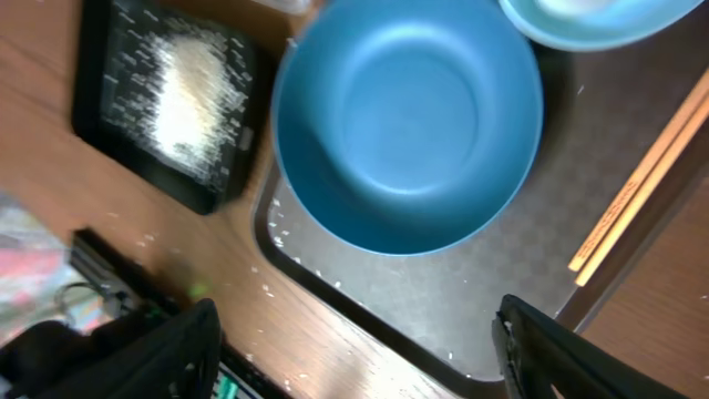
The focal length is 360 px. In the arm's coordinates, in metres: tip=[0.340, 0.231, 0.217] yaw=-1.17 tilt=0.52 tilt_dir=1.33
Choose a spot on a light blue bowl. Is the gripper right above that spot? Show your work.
Light blue bowl: at (622, 23)
Going straight down, the gripper lands at: (461, 215)
Gap right in the picture ≈ 0.089 m
Gap up in the picture ≈ 0.124 m
Picture right, in the arm's axes = (cos(yaw), sin(yaw)) = (cos(-1.17), sin(-1.17)) = (0.390, -0.921)
Picture up, in the arm's axes = (-sin(yaw), cos(yaw)) = (0.921, 0.390)
Move = gap right × picture right + gap up × picture up = 0.089 × (0.390, -0.921) + 0.124 × (0.921, 0.390) = (0.149, -0.034) m
New position = tip + move = (0.340, 0.231) + (0.149, -0.034) = (0.489, 0.197) m
Length of the move = √(0.149² + (-0.034)²) = 0.153 m
Lined up (within 0.02 m)? 0.153 ≥ 0.02, so no
